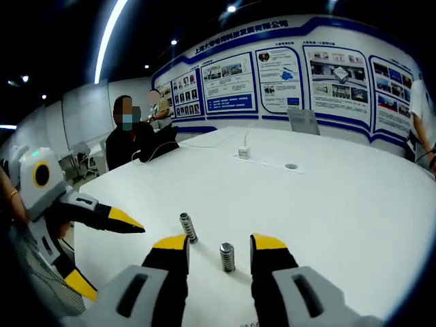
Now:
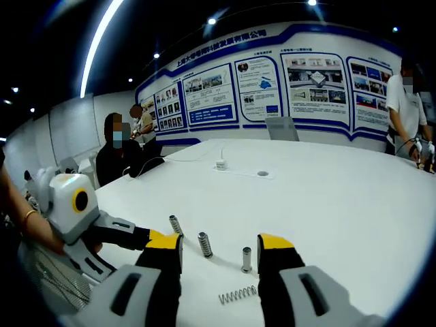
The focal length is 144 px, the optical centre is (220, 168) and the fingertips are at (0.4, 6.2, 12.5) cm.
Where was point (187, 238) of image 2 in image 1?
[199, 240]
